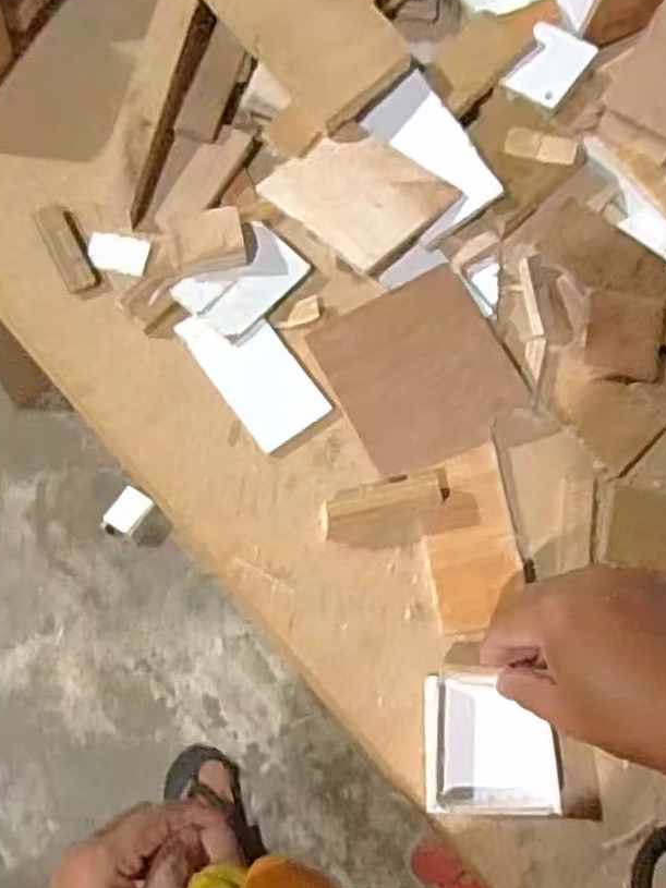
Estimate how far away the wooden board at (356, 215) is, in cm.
47.4
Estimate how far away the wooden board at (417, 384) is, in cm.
46.7
